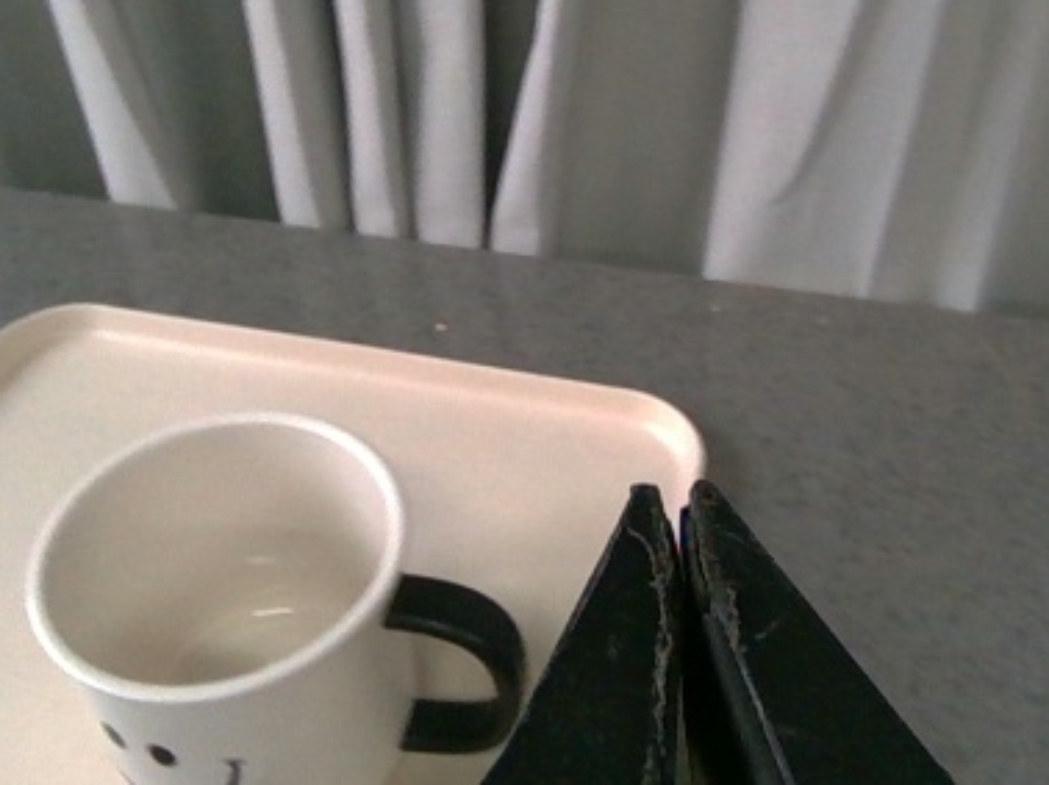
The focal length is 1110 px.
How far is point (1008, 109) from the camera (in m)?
0.451
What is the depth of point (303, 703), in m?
0.265
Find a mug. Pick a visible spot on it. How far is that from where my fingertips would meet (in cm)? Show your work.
Where the fingertips would meet: at (673, 516), depth ~ 10.0 cm
Mug: at (217, 589), depth ~ 35.5 cm
Ahead = object depth - fingertip depth = 35.5 - 10.0 = 25.5 cm
Right of the fingertips ~ -12.7 cm
Down from the fingertips ~ 8.1 cm
Distance = sqrt(ahead**2 + right**2 + down**2) = sqrt(25.5**2 + (-12.7)**2 + 8.1**2) = 29.6 cm
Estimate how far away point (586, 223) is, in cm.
55.0
